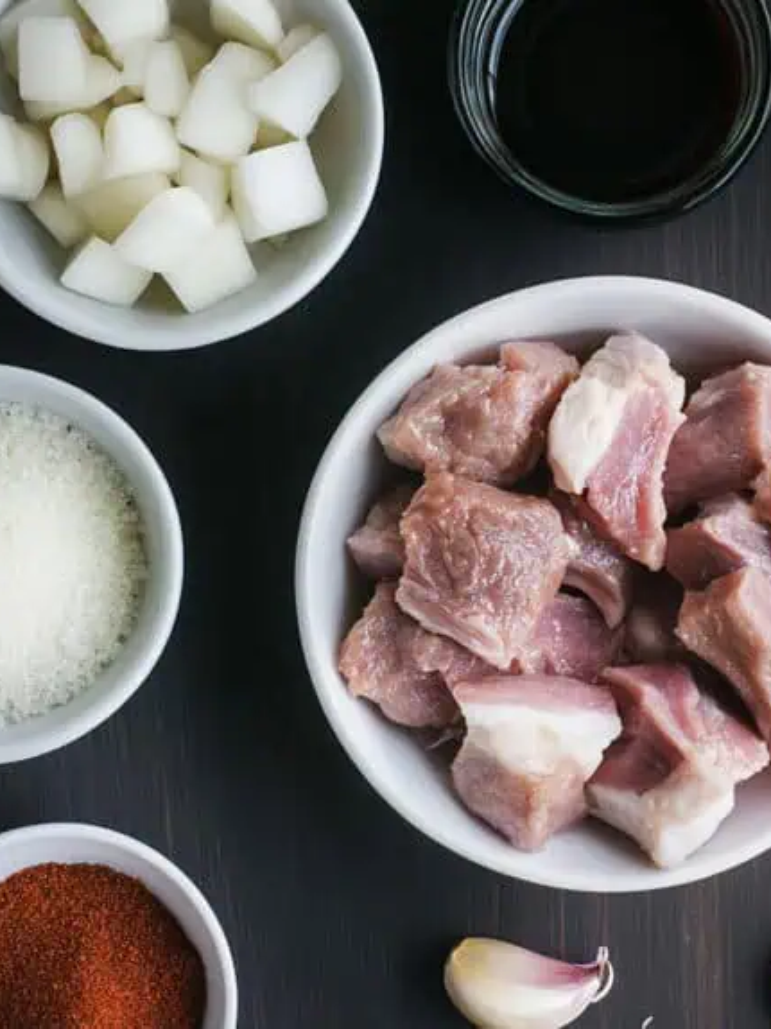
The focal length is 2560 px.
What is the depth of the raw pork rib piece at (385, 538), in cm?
60.3
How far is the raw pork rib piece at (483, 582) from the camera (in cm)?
58.6
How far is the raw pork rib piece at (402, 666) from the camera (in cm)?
59.8
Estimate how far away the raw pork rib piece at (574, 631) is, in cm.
60.7
